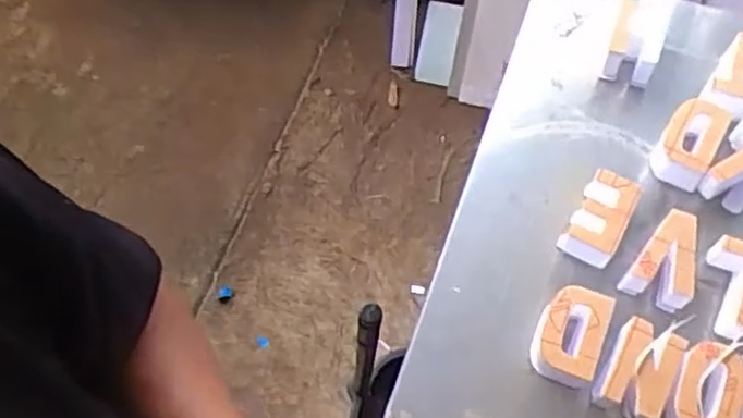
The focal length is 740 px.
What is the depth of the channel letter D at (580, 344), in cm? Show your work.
Edges: (584, 287), (555, 381)
Actual size ~ 9.2 cm
Apparent size = sqrt((584 - 555)**2 + (381 - 287)**2) = 98 px
Distance from the camera = focal length * actual size / apparent size = 740 * 9.2 / 98 = 69.5 cm
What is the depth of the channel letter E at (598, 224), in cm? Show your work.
Edges: (621, 175), (578, 259)
Actual size ~ 9.5 cm
Apparent size = sqrt((621 - 578)**2 + (259 - 175)**2) = 94 px
Distance from the camera = focal length * actual size / apparent size = 740 * 9.5 / 94 = 74.8 cm
